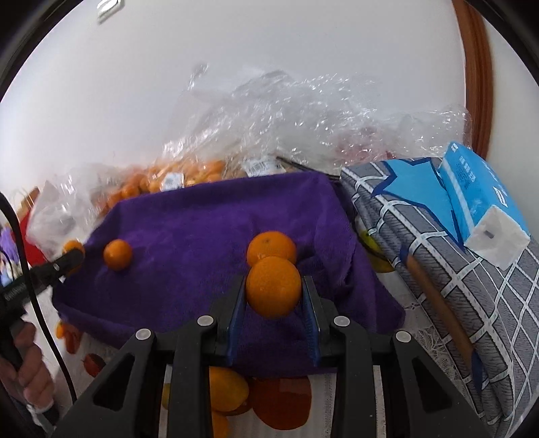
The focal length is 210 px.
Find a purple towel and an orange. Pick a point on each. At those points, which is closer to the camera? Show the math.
Purple towel: pixel (189, 238), depth ≈ 23.4 cm
Orange: pixel (274, 280), depth ≈ 10.8 cm
Compare the depths: 10.8 < 23.4
Closer to the camera: orange
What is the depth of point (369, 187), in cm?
18.0
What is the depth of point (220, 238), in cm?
22.7
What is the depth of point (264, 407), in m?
0.099
